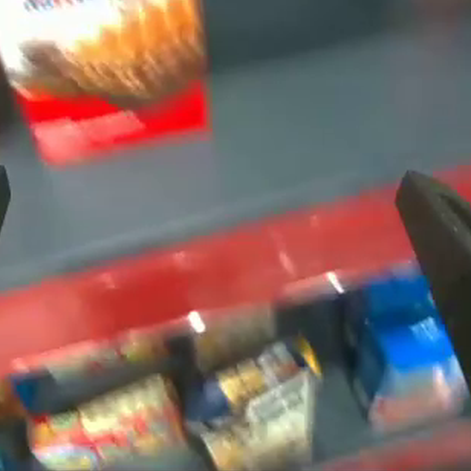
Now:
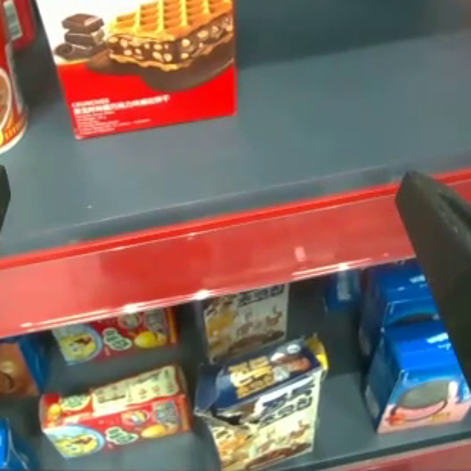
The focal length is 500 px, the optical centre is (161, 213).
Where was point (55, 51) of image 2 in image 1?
[12, 75]
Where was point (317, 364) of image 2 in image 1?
[304, 364]
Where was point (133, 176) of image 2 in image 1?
[104, 201]
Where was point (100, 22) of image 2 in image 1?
[57, 45]
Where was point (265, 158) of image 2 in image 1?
[240, 172]
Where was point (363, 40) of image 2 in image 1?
[330, 39]
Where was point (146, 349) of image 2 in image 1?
[132, 360]
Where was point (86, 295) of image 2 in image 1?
[63, 331]
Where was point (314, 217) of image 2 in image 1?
[294, 232]
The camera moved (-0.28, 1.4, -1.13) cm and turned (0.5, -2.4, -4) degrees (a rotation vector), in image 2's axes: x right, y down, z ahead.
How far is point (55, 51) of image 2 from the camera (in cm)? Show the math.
In image 1: (12, 75)
Lens distortion: small
With the camera's turn undone = (12, 75) rotated by (-0.5, 2.4, 4) degrees = (45, 72)
Parallax in y = 72 - 51 = 21 px
Pixels from centre = 72 - 213 = -141 px
Depth = (focal length × move down - pixels from centre × move ahead) / parallax = (500 × 1.4 - (-141) × (-1.13)) / 21 = (700 - 159.33) / 21 = 540.67 / 21 = 25.7 cm
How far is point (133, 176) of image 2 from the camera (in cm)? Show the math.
In image 1: (104, 201)
Lens distortion: small
With the camera's turn undone = (104, 201) rotated by (-0.5, 2.4, 4) degrees = (126, 202)
Parallax in y = 202 - 176 = 26 px
Pixels from centre = 202 - 213 = -11 px
Depth = (focal length × move down - pixels from centre × move ahead) / parallax = (500 × 1.4 - (-11) × (-1.13)) / 26 = (700 - 12.43) / 26 = 687.57 / 26 = 26.4 cm
